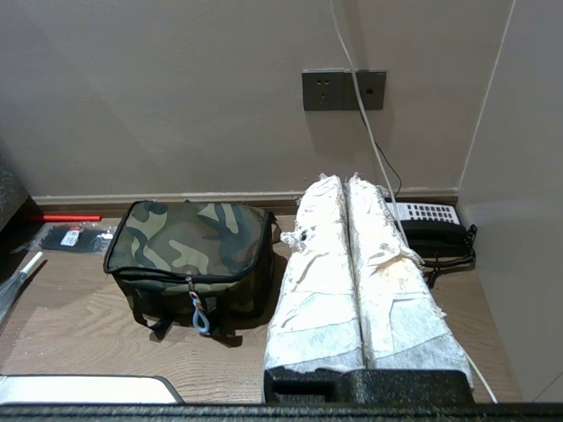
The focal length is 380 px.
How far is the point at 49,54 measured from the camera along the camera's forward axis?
80.4 centimetres

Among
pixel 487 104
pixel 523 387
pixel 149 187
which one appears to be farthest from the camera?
pixel 149 187

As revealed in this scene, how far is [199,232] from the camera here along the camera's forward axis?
808mm

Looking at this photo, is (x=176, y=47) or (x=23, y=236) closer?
(x=176, y=47)

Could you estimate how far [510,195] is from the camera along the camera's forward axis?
69.8 cm

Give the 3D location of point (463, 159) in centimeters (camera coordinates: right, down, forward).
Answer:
(45.6, -12.8, 91.3)

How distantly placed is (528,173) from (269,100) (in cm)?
53.4

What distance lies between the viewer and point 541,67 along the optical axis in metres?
0.583

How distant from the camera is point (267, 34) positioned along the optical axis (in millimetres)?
740

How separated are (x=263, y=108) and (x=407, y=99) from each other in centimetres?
31.9

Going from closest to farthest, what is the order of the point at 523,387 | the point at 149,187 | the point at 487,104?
the point at 523,387 < the point at 487,104 < the point at 149,187

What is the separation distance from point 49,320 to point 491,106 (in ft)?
3.564

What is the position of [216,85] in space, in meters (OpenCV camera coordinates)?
(-0.136, -0.268, 0.822)

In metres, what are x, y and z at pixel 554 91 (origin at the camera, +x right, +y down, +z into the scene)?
(0.424, -0.187, 0.552)

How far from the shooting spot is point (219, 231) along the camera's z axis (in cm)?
80.8

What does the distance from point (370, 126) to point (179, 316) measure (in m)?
0.612

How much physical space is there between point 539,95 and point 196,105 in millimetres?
673

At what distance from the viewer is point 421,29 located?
709mm

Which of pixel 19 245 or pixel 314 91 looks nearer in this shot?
pixel 314 91

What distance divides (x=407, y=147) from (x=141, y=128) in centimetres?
63.4

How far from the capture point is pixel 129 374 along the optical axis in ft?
2.563

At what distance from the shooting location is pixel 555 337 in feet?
1.844
